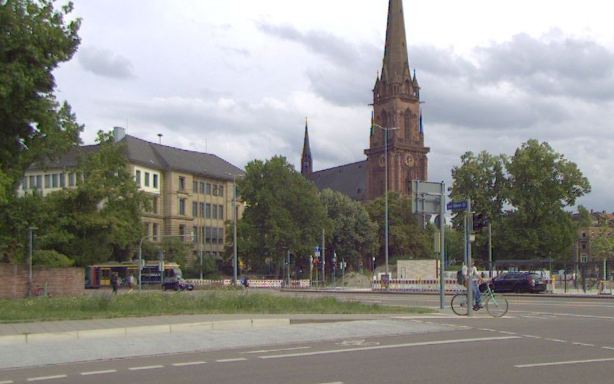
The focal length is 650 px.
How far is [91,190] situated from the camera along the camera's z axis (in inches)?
2334

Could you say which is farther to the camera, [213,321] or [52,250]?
[52,250]

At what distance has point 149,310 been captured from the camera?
57.4 ft

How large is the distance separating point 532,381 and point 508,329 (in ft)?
20.1

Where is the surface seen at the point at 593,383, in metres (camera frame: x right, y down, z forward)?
(3.45, 2.21, 7.60)

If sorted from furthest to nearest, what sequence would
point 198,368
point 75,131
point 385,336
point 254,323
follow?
point 75,131
point 254,323
point 385,336
point 198,368

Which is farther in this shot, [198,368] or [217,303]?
[217,303]

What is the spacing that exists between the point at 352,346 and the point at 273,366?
2.72 meters

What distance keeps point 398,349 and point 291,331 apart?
3.69 m

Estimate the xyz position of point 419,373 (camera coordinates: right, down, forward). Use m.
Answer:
(1.48, 2.27, 8.33)

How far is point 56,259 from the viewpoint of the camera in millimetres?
48834

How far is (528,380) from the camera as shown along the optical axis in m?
7.92

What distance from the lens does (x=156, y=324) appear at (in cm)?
1471

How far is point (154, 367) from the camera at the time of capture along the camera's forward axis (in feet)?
30.9

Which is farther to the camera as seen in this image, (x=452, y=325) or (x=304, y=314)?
(x=304, y=314)

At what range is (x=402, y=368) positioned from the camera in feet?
28.5

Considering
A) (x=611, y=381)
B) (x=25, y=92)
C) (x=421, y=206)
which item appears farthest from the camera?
(x=421, y=206)

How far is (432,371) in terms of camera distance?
27.3ft

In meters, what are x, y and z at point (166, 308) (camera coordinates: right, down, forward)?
(-3.86, 3.10, 17.89)

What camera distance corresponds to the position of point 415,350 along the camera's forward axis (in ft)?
34.7

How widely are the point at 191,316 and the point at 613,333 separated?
31.5 feet

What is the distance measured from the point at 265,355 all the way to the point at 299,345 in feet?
4.70

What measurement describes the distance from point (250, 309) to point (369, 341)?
23.9 ft
